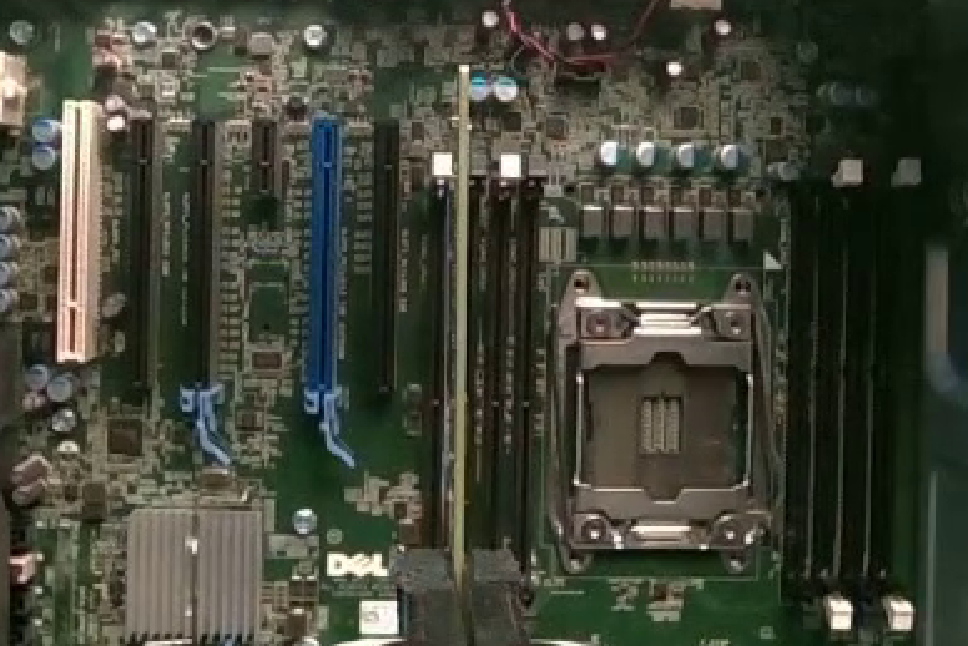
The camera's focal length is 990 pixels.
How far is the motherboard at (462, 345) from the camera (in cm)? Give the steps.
Physical size ≈ 30.6 cm
Edges: (24, 346), (912, 344)
Apparent size = √((912 − 24)² + (346 − 344)²) = 888 px
Distance from the camera = focal length × physical size / apparent size = 990 × 30.6 / 888 = 34.1 cm
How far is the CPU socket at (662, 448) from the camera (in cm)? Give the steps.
Physical size ≈ 8.4 cm
Edges: (661, 548), (665, 301)
Apparent size = √((665 − 661)² + (548 − 301)²) = 247 px
Distance from the camera = focal length × physical size / apparent size = 990 × 8.4 / 247 = 33.7 cm
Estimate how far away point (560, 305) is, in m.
0.338
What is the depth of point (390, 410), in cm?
33.8
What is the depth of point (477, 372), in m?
0.337
